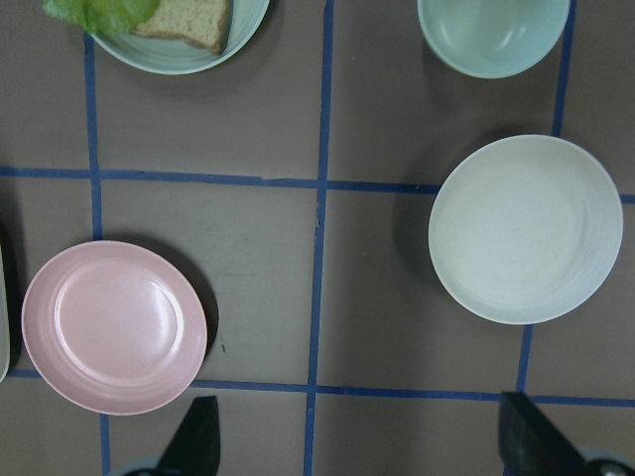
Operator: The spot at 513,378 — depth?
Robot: around 535 millimeters
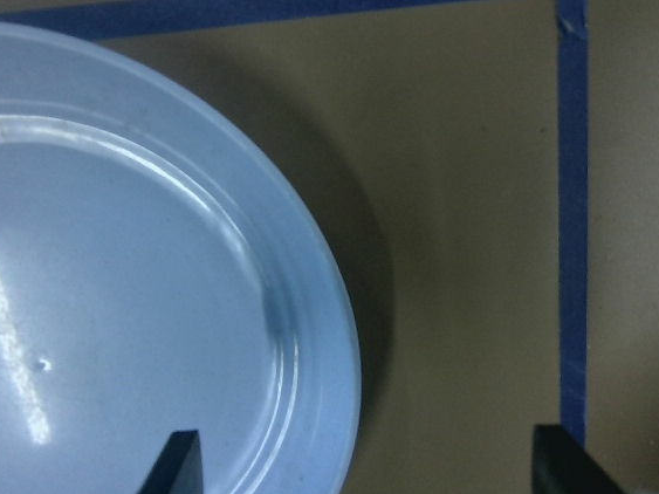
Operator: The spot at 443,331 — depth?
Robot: around 185 millimeters
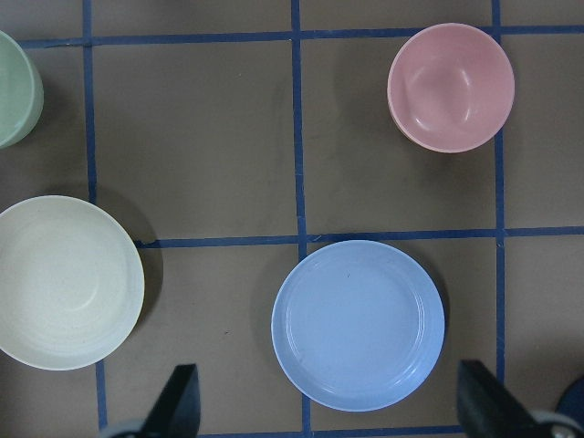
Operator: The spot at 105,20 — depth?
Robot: around 495 millimeters
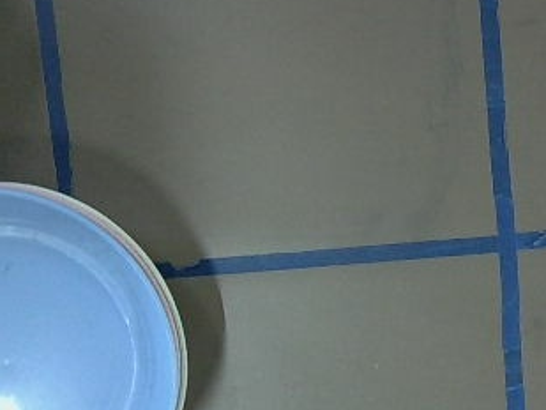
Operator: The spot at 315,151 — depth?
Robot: around 461 millimeters
